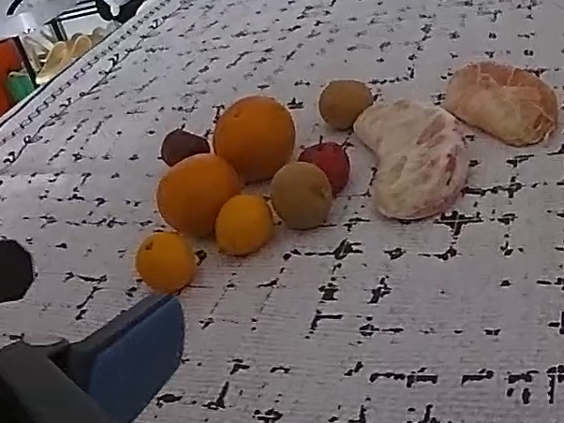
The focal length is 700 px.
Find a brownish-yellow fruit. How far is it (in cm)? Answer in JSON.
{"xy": [299, 190], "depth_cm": 29.0}
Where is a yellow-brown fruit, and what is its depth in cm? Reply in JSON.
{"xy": [258, 131], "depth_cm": 32.6}
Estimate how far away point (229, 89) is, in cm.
42.6
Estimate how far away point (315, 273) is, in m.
0.269
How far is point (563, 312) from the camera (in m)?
0.221
